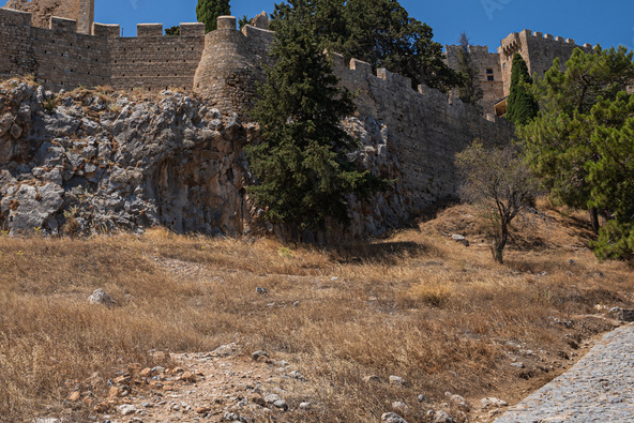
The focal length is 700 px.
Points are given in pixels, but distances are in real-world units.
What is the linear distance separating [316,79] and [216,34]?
4.75 meters

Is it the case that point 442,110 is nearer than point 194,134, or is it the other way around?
point 194,134

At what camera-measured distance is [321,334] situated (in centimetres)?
1254

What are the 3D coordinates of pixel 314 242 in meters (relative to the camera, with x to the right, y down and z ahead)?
(-0.12, 1.11, 25.50)

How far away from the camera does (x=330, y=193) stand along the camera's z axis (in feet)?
79.1

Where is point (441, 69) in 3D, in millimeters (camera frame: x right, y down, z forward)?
(6769, -7798, 38468)

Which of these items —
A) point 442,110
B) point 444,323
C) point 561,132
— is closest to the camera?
point 444,323

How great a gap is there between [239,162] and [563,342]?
45.1 feet

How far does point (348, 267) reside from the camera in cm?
2189

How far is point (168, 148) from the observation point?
950 inches

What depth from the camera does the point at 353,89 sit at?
3034 cm

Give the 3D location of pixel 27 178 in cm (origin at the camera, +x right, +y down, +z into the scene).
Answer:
(-986, -111, 2298)

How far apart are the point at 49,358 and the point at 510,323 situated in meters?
9.63

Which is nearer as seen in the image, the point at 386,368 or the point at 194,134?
the point at 386,368

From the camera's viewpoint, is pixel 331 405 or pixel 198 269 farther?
pixel 198 269

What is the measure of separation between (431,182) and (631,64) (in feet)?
32.6

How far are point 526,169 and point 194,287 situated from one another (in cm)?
1582

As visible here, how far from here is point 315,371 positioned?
10475 mm

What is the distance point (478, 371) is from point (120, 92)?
18588 mm

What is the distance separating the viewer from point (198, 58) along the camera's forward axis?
26.9 meters

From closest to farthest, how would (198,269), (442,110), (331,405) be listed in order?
1. (331,405)
2. (198,269)
3. (442,110)

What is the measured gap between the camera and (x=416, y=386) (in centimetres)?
1071

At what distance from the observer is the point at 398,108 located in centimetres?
3211
